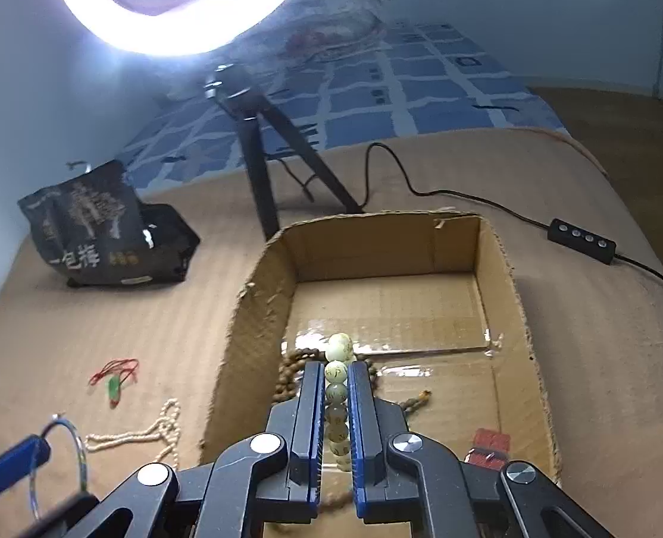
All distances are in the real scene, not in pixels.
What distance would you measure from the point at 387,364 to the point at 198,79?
1.04 metres

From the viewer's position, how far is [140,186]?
60.5 cm

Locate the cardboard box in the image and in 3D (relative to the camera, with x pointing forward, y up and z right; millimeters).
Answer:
(515, 298), at (196, -17, 108)

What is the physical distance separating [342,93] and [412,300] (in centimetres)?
57.1

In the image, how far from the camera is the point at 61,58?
60.2cm

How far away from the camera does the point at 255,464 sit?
2.65 inches

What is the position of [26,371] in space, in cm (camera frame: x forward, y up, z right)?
(33.0, -12.7, -38.7)

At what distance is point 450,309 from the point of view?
26.7 cm

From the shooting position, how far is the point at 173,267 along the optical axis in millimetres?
362

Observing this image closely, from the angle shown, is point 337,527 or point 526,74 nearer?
point 337,527

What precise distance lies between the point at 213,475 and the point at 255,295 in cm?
19.6

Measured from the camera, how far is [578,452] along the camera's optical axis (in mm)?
172

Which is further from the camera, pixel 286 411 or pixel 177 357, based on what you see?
pixel 177 357

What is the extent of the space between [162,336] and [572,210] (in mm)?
433

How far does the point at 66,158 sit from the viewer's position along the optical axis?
673mm

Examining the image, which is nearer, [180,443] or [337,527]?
[337,527]

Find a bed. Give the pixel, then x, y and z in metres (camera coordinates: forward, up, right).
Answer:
(402, 79), at (0.697, 0.406, 0.150)

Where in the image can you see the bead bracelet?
[336,388]

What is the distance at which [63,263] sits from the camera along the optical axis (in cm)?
38.4

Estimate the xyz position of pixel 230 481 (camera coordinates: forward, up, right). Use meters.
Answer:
(0.061, -0.042, -0.020)
